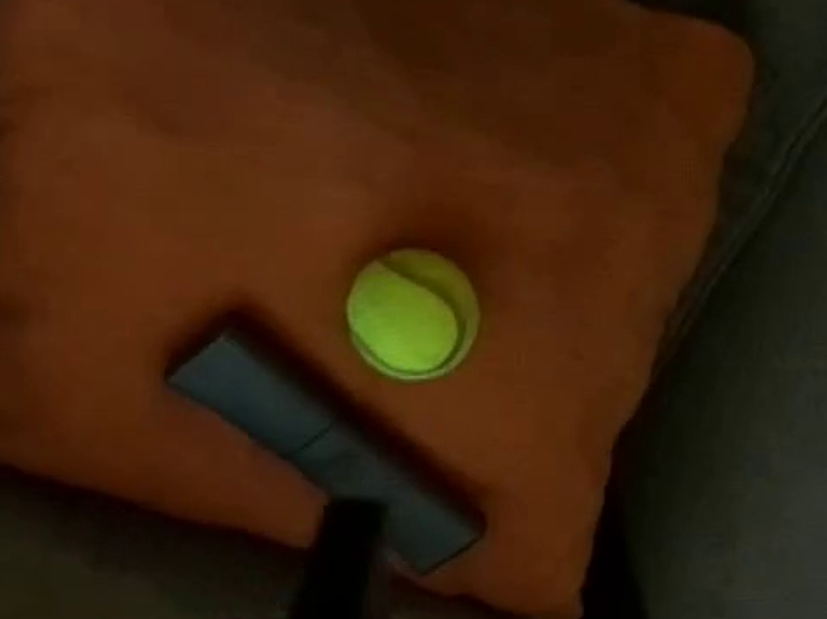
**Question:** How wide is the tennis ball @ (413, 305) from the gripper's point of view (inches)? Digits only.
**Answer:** 2.4

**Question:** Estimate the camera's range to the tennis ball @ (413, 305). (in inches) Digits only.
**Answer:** 23.5

